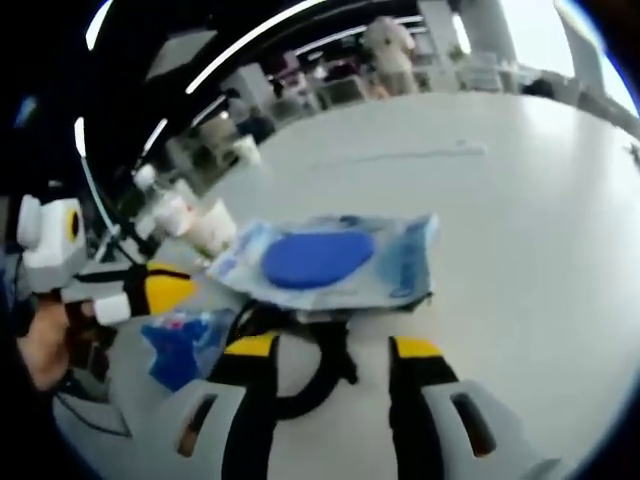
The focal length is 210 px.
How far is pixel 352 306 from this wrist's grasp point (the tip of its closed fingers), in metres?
0.017

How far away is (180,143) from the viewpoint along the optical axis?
373.3 cm

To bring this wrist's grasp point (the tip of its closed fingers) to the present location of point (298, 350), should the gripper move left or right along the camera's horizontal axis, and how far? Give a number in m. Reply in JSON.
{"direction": "left", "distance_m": 0.035}

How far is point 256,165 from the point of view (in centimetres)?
56.8

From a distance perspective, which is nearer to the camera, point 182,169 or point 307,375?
point 307,375

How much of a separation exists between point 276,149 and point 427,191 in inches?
21.40

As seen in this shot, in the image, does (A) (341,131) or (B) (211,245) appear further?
(A) (341,131)

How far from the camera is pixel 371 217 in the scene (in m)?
0.207

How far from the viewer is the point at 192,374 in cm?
14.0

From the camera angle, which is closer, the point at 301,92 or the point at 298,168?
the point at 298,168

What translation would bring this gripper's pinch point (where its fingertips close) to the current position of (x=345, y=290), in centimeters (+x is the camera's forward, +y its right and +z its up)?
(1.8, 0.0, 2.3)

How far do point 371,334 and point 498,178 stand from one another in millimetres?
232

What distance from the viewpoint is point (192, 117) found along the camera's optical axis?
360.2 centimetres

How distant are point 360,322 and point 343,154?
32.0 centimetres

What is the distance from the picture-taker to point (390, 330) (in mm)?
135

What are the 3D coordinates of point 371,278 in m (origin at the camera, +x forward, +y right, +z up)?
(0.150, 0.030, -0.025)

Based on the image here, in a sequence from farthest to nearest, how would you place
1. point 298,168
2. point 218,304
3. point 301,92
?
1. point 301,92
2. point 298,168
3. point 218,304

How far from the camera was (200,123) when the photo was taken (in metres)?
3.782

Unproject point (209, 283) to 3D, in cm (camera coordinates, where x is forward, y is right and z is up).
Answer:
(25.2, -16.3, -5.3)

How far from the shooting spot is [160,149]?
11.277 ft

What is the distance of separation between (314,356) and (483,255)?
0.509ft

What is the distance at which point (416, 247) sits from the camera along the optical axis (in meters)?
0.145

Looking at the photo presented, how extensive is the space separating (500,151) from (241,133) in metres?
3.380

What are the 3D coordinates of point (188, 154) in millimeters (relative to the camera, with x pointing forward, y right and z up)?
(3942, -3381, 2149)

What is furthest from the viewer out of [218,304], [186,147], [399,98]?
[186,147]

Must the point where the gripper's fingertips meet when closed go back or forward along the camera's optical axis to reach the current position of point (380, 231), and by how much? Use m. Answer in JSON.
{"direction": "forward", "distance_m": 0.061}

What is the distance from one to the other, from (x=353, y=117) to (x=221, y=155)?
12.783ft
